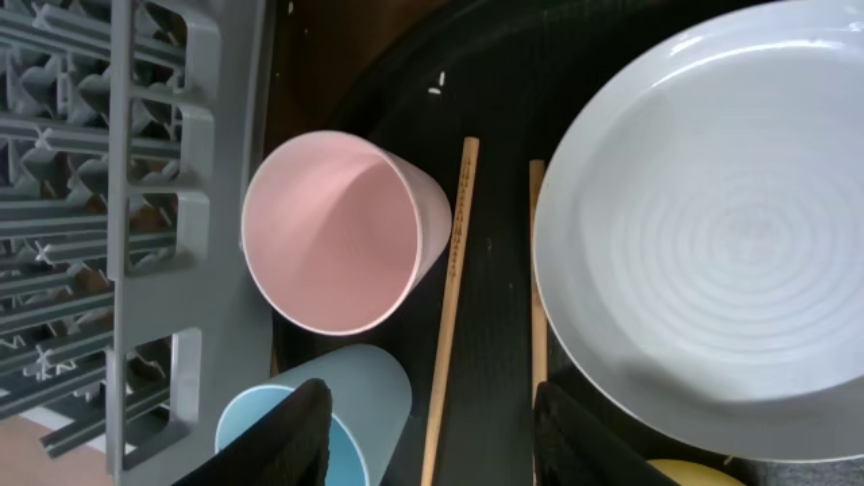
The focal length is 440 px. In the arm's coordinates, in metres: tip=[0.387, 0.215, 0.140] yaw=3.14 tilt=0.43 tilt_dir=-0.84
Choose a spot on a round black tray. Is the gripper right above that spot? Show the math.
Round black tray: pixel (527, 54)
Where the gripper would land: (510, 280)
Offset right in the image: about 0.007 m
Offset up in the image: about 0.114 m
Image right, in the arm's axes = (cos(yaw), sin(yaw)) = (cos(3.14), sin(3.14)) = (-1.000, 0.002)
Image up, in the arm's axes = (-sin(yaw), cos(yaw)) = (-0.002, -1.000)
Move = offset right * image right + offset up * image up = 0.007 * (-1.000, 0.002) + 0.114 * (-0.002, -1.000) = (-0.007, -0.114) m
Goal = tip + move = (0.387, 0.215) + (-0.007, -0.114) = (0.380, 0.101) m
Length of the move = sqrt((-0.007)^2 + (-0.114)^2) = 0.114 m
Lined up (within 0.02 m)? 0.114 >= 0.02, so no
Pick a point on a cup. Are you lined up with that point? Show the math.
Cup: pixel (346, 209)
Where the gripper would land: (510, 280)
Offset right in the image: about -0.080 m
Offset up in the image: about 0.037 m
Image right, in the arm's axes = (cos(yaw), sin(yaw)) = (cos(3.14), sin(3.14)) = (-1.000, 0.002)
Image up, in the arm's axes = (-sin(yaw), cos(yaw)) = (-0.002, -1.000)
Move = offset right * image right + offset up * image up = -0.080 * (-1.000, 0.002) + 0.037 * (-0.002, -1.000) = (0.080, -0.037) m
Goal = tip + move = (0.387, 0.215) + (0.080, -0.037) = (0.467, 0.178) m
Length of the move = sqrt(0.080^2 + (-0.037)^2) = 0.088 m
Lined up (within 0.02 m)? 0.088 >= 0.02, so no
